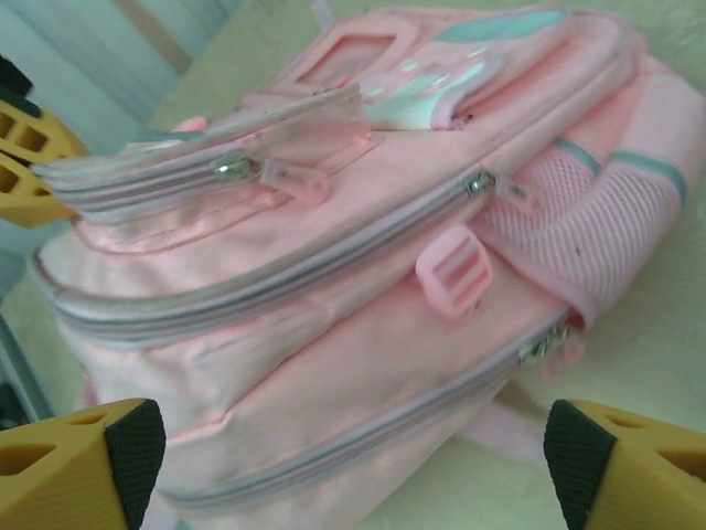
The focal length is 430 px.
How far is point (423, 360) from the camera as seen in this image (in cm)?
19.1

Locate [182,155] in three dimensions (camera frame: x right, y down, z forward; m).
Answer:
(-0.066, -0.041, 0.163)

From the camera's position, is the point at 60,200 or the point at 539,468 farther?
the point at 539,468

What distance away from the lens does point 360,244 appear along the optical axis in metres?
0.167

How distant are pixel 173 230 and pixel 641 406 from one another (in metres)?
0.259

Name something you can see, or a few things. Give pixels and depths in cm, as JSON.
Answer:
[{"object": "pink buckle", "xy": [455, 268], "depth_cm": 17.5}]

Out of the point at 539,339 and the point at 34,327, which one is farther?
the point at 34,327

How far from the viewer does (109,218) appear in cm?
17.0

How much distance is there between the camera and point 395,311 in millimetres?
184

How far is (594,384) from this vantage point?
251 millimetres

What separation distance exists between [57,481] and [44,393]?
528mm

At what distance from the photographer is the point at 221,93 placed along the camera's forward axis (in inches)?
23.94

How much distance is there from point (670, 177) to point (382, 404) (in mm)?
171

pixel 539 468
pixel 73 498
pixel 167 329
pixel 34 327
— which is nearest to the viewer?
pixel 73 498

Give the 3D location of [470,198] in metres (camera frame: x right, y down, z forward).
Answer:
(0.048, -0.027, 0.181)

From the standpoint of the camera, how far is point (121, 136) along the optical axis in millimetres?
689

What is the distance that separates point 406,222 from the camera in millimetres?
171

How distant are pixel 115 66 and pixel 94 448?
735 mm
